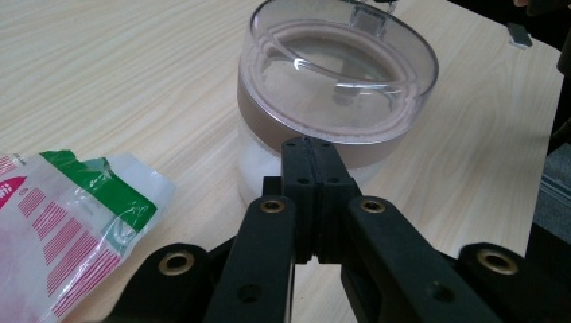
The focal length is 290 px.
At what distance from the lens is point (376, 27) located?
0.480 feet

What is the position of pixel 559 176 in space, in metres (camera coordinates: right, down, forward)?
(1.041, 0.058, 1.103)

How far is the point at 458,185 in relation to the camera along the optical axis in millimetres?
219

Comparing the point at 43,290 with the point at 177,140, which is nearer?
the point at 43,290

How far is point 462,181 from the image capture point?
8.75 inches

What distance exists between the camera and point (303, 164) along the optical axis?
0.092m

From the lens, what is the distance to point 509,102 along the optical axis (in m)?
0.285

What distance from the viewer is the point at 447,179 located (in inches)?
8.70

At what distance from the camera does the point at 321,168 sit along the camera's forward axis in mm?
89

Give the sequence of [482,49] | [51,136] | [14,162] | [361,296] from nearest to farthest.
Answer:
[361,296] < [14,162] < [51,136] < [482,49]

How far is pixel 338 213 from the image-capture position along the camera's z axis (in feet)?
0.270

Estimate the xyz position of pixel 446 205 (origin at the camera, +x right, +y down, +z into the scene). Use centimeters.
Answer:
(11.5, 3.1, 20.8)

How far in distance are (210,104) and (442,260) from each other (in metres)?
0.208

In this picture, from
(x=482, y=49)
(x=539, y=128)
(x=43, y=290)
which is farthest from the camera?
(x=482, y=49)

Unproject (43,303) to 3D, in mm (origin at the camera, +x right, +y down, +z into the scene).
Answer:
(-84, 49, 100)

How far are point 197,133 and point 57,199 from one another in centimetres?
10.4

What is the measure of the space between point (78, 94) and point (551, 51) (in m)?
0.509

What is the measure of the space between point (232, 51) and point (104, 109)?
0.396 ft

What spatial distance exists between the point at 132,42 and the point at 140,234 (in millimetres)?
221

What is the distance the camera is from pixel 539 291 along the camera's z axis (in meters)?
0.052

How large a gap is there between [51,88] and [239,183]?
0.543 ft

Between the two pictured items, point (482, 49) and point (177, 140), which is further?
point (482, 49)

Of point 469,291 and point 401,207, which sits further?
point 401,207
